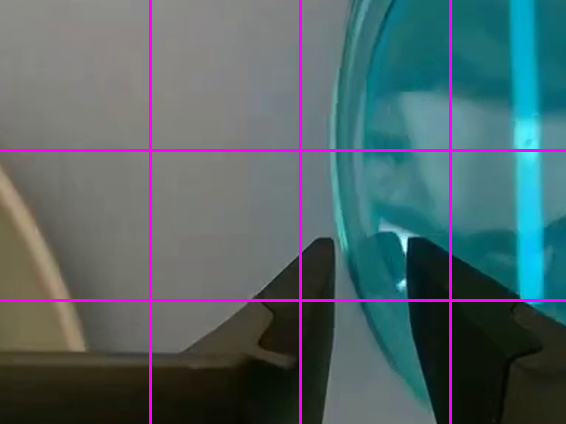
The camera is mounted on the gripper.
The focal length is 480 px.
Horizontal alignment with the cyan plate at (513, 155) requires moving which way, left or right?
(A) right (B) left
(A) right
